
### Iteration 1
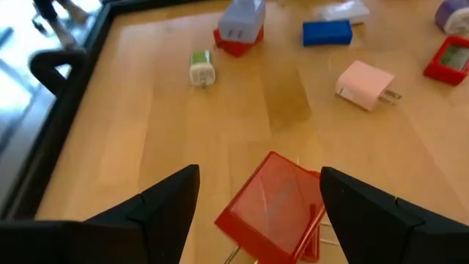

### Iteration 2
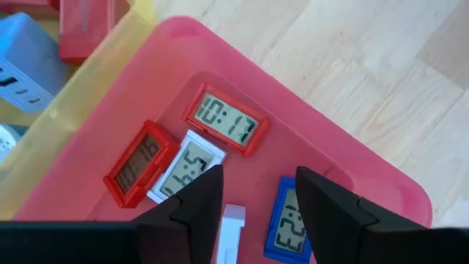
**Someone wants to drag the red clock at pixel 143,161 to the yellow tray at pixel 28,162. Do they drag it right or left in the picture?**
Left.

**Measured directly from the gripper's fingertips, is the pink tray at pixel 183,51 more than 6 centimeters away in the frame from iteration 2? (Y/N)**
Y.

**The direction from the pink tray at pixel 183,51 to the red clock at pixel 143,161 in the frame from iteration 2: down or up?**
Down.

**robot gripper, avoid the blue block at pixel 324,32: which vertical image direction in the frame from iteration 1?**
Down.

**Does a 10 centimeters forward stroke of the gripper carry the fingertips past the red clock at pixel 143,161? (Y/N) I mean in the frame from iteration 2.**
Y.

